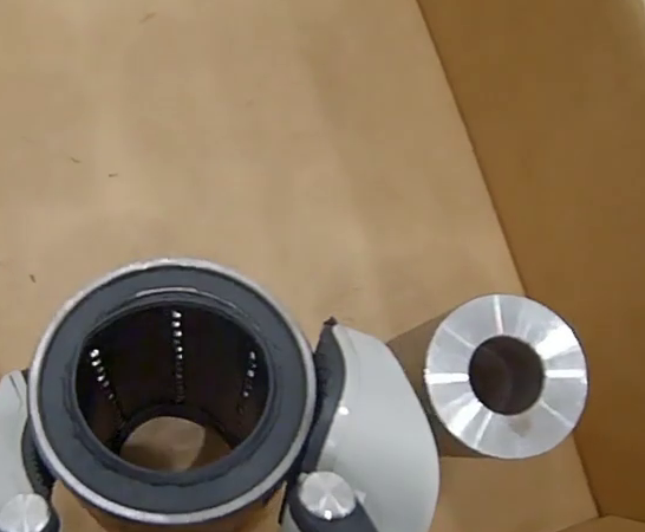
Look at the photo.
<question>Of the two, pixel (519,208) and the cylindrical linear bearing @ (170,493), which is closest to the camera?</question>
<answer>cylindrical linear bearing @ (170,493)</answer>
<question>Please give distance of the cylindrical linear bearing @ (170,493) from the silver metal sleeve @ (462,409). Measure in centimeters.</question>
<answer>7.1</answer>
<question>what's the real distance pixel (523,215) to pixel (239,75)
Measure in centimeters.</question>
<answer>10.3</answer>
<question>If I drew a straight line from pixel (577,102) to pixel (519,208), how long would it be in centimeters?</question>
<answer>3.5</answer>
